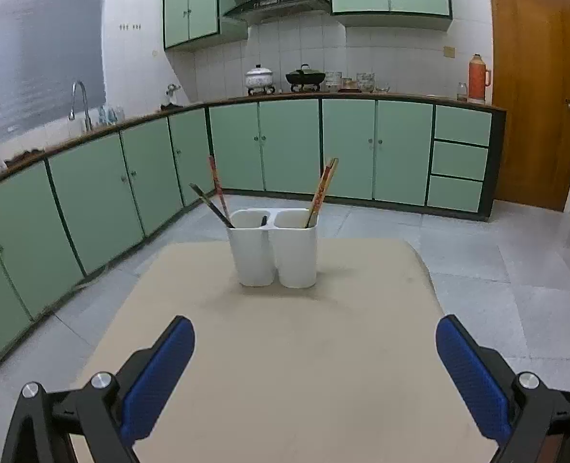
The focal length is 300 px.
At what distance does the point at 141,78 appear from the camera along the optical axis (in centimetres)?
207.1

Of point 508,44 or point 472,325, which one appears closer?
point 472,325

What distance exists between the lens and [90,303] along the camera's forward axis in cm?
127.2

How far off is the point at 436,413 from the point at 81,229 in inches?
67.21

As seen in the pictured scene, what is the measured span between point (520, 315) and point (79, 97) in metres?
2.87

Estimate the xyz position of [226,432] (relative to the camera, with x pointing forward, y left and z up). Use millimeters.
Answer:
(282, 75, -232)

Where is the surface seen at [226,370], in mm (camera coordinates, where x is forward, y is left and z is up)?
(366, 84, -188)

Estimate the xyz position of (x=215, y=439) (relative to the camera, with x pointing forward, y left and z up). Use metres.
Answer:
(0.273, 0.087, -0.237)

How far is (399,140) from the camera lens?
5.605 feet

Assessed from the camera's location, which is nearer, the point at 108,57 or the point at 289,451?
the point at 289,451

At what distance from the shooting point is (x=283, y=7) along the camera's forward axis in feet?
5.71

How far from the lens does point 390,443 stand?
24.8 cm

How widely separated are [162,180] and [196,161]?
1.286ft

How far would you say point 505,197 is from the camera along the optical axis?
1979 millimetres

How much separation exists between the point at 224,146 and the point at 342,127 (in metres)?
0.96

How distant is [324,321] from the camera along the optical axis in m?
0.44

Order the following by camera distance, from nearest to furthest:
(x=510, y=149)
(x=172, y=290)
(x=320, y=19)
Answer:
(x=172, y=290)
(x=510, y=149)
(x=320, y=19)

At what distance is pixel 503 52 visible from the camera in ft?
4.81

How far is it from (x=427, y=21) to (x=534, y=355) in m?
2.04

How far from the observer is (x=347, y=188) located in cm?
202.1

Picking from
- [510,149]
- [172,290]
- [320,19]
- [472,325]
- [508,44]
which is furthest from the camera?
[320,19]

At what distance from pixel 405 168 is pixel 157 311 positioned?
1732mm

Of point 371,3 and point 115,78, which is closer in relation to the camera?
point 371,3
